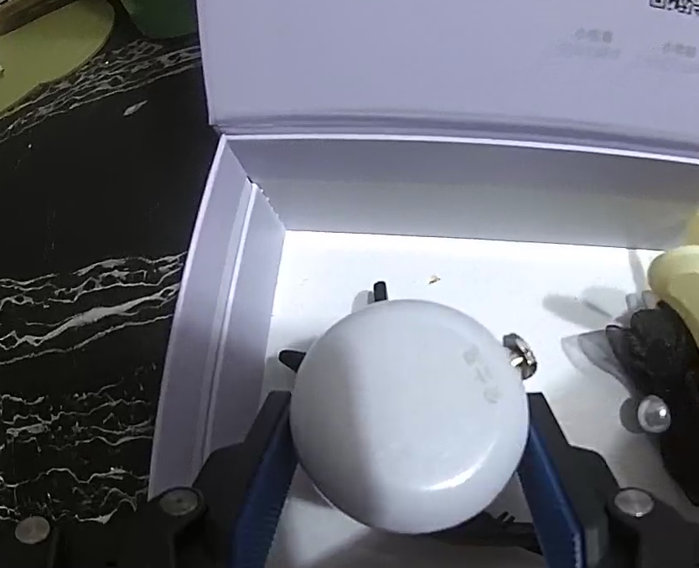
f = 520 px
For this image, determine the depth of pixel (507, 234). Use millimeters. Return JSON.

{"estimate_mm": 157}

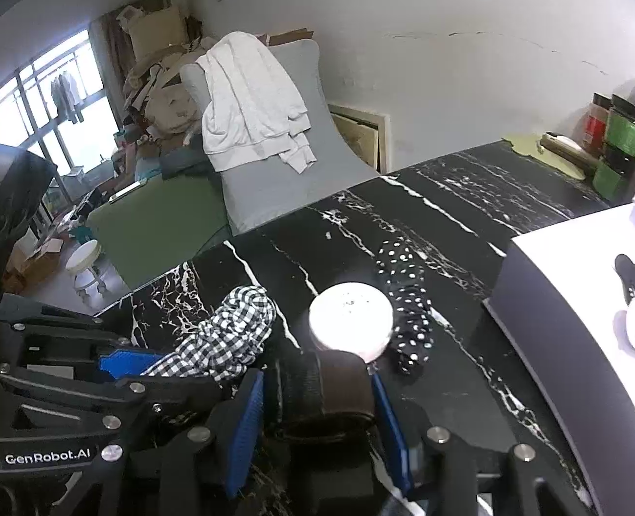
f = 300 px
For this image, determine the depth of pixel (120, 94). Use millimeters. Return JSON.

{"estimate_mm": 2326}

